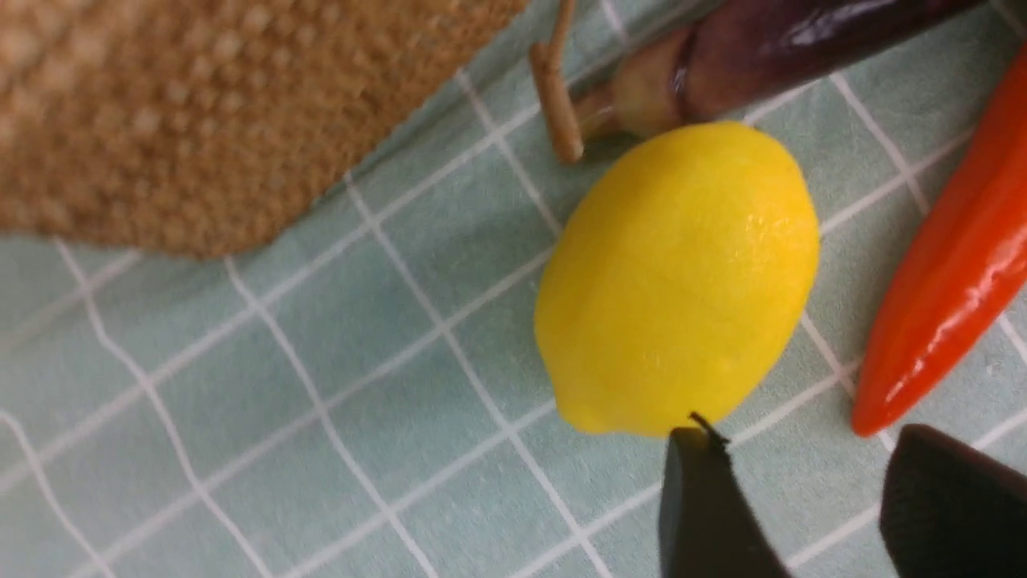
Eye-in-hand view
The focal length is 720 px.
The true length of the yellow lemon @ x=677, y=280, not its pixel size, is 8.3 centimetres.
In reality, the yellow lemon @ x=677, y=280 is 6.0 centimetres wide.
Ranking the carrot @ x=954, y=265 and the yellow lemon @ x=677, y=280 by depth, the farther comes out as the carrot.
